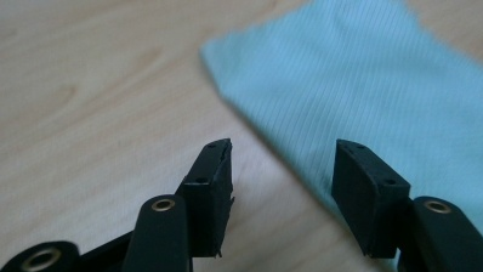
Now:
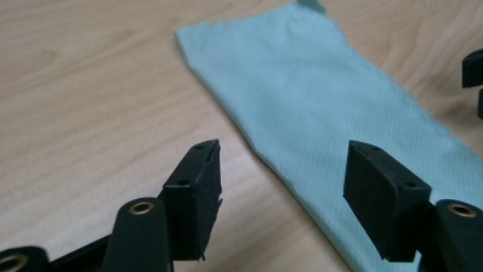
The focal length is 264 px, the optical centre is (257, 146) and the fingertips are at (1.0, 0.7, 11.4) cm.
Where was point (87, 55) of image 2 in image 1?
[109, 87]
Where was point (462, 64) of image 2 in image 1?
out of view
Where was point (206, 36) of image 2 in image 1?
[239, 49]
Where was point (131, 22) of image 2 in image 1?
[157, 38]
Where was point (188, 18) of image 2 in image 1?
[225, 26]
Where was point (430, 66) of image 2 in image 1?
out of view
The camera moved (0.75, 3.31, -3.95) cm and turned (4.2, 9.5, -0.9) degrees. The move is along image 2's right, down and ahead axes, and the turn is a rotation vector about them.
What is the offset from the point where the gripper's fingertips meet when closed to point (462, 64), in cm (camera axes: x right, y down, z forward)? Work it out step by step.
Same point in image 1: out of view, so can't triangulate
Depth ≈ 17.3 cm
Right of the camera ≈ 13.6 cm
Down from the camera ≈ -5.4 cm
From the fingertips = (right, down, depth) - fingertips = (13.6, -5.4, 17.3) - (1.0, 0.7, 11.4) = (12.6, -6.1, 5.9) cm
If I closed now, would that point be between the fingertips? no
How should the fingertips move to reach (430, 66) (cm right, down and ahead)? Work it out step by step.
Same point in image 1: out of view, so can't triangulate
Depth ≈ 21.9 cm
Right of the camera ≈ 14.5 cm
Down from the camera ≈ -6.7 cm
From the fingertips = (right, down, depth) - fingertips = (14.5, -6.7, 21.9) - (1.0, 0.7, 11.4) = (13.5, -7.4, 10.5) cm
If I closed now, would that point be between the fingertips? no
